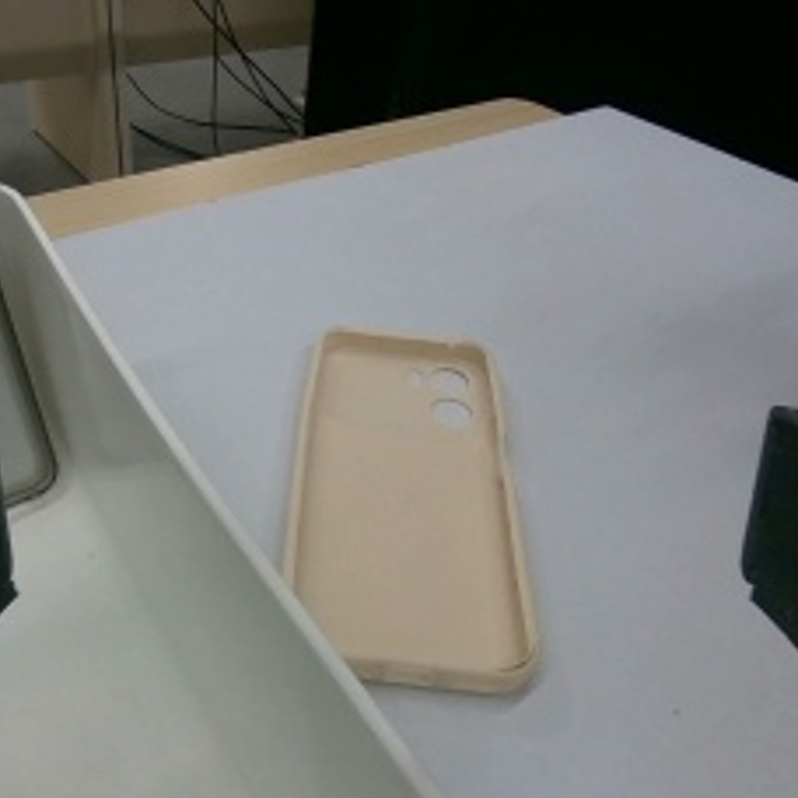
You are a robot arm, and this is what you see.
Q1. Is the case seen at 404,554 narrow enough to fit in a gripper that opens to 40 millimetres? Return a boolean.
A1. false

Q2. The white tray seen at 159,684 doesn't move. Which way, right or left, does the case seen at 404,554 need to travel in the image to reach it?
A2. left

Q3. As seen in the frame, should the case seen at 404,554 be carried up or down to reach the white tray seen at 159,684?
A3. down

